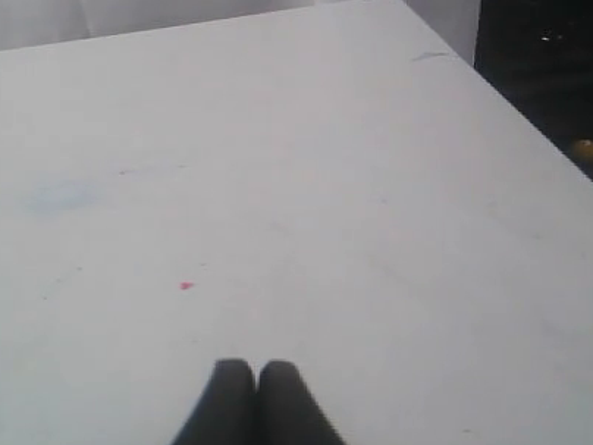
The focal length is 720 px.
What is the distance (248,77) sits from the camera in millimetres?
627

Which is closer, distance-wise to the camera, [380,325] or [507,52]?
[380,325]

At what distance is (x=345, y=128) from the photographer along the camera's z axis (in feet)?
1.77

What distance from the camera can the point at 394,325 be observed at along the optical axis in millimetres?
371

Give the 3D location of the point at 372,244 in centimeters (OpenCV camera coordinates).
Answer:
(4.4, 1.3, 42.5)

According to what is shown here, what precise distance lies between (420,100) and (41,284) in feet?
1.04

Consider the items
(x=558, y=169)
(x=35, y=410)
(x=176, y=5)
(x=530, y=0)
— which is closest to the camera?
(x=35, y=410)

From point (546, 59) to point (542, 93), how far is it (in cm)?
9.0

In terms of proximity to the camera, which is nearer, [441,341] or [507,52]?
[441,341]

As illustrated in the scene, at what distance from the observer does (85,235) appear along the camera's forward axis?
0.45m

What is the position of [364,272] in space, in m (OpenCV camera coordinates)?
(0.038, 0.028, 0.405)

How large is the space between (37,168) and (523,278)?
34.0cm

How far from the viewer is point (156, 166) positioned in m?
0.51

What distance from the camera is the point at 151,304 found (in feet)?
1.29

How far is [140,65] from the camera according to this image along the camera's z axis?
660mm

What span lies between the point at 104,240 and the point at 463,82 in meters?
0.31

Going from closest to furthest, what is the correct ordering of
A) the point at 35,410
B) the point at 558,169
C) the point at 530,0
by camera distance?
1. the point at 35,410
2. the point at 558,169
3. the point at 530,0

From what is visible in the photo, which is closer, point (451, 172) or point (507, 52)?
point (451, 172)

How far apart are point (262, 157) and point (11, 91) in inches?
10.43

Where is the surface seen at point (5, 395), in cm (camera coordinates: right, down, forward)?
(-14.1, 8.4, 34.3)

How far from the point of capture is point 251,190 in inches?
18.92

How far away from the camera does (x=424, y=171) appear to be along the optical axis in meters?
0.49

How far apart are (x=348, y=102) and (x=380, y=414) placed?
30.8 cm
